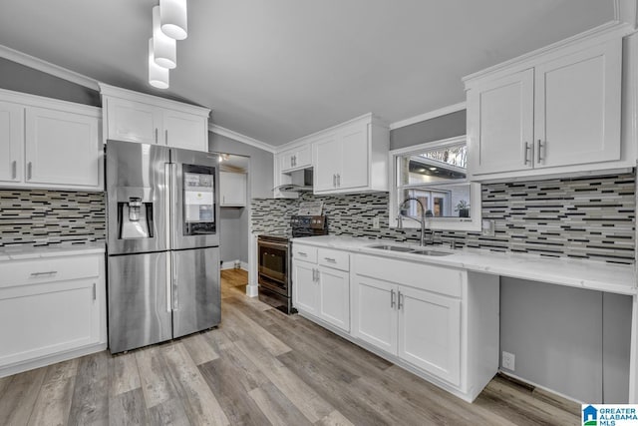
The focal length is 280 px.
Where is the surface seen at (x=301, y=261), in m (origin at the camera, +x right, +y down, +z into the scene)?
(-0.20, 0.56, 3.17)

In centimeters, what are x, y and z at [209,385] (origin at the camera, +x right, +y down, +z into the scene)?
(-78, 123, 197)

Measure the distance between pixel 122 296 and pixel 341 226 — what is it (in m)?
2.40

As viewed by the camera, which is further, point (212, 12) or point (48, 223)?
point (48, 223)

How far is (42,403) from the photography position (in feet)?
5.91

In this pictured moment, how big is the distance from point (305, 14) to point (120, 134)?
2.08 m

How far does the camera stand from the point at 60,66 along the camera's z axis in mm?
2627

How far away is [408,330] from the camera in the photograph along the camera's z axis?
2.08 meters

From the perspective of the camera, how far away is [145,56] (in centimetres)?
233

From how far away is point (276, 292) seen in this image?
351 centimetres

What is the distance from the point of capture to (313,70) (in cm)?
222

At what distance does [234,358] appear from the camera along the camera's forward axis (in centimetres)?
233

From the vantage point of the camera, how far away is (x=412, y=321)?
2.05 metres

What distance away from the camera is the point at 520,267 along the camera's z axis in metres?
1.58

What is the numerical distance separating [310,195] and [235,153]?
121 cm

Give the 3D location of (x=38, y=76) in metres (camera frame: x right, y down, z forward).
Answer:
(-2.66, -1.29, 2.61)

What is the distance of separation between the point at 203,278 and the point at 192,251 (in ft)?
1.00

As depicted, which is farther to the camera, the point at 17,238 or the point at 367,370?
the point at 17,238

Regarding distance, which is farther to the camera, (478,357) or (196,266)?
(196,266)

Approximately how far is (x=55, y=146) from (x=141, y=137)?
68cm

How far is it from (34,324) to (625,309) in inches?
160
